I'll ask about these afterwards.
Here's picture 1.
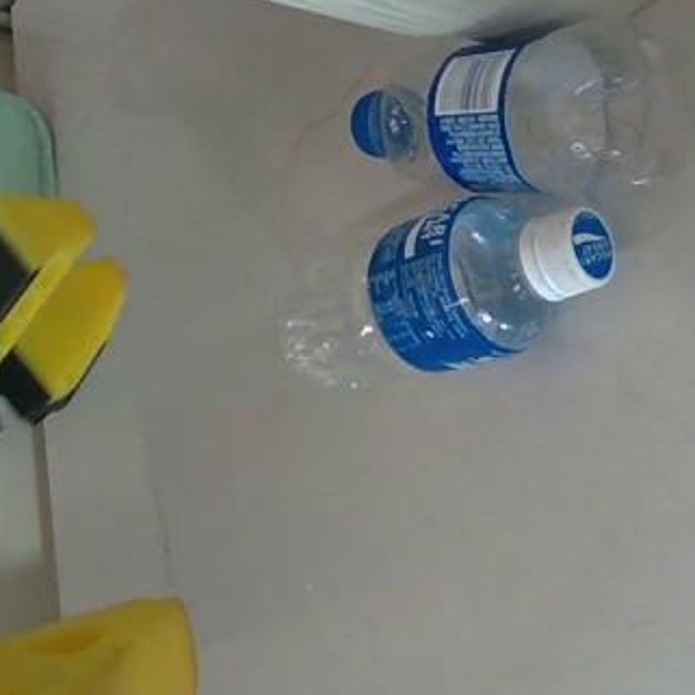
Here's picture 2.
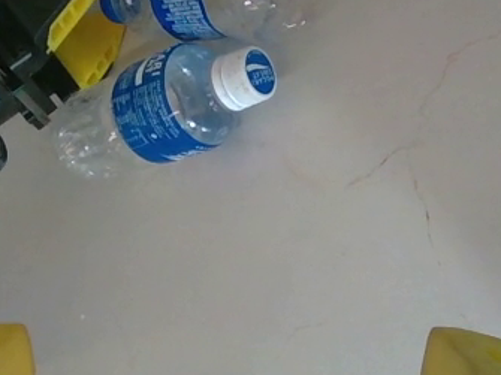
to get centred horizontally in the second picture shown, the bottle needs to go right.
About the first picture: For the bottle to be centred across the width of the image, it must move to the left.
